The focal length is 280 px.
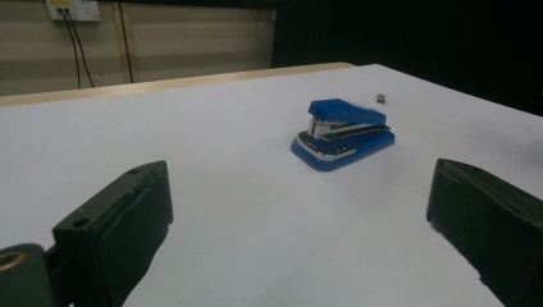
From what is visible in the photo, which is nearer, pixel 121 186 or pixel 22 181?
pixel 121 186

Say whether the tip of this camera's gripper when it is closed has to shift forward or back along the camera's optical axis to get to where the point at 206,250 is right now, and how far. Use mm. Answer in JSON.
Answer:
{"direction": "forward", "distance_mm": 75}

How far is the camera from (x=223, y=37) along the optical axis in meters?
1.613

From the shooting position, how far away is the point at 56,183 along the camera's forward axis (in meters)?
0.225

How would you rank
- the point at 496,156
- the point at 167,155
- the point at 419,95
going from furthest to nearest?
the point at 419,95 → the point at 496,156 → the point at 167,155

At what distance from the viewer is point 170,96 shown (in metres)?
0.389

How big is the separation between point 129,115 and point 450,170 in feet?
1.113

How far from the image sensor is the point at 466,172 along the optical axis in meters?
0.079

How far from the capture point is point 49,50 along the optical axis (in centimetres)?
111.9

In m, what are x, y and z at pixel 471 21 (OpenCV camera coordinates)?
(0.598, -0.397, 0.823)

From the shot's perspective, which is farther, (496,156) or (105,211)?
(496,156)

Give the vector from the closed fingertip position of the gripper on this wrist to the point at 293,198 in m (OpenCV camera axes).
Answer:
(0.010, 0.032, 0.128)

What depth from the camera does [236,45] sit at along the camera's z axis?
5.545 feet

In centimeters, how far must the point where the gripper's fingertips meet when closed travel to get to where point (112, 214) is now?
6.9

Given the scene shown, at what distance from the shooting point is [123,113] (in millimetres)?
335

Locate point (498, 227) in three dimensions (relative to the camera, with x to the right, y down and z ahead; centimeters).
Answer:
(5.5, 1.8, 6.6)

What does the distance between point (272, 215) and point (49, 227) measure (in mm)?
156

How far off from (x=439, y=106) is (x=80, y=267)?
0.550 meters

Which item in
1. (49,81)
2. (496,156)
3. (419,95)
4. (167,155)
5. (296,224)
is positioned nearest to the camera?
(296,224)

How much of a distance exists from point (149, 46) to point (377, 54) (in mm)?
1081

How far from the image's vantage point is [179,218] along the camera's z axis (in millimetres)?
209

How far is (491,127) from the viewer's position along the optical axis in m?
0.432

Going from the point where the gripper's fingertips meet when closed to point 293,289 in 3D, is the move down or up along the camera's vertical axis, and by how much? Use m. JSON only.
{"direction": "down", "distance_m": 0.077}

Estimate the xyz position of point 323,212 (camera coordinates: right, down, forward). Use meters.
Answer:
(0.043, 0.049, 0.232)

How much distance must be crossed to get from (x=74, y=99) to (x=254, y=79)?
26.8 centimetres

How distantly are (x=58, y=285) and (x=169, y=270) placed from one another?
12.9 cm
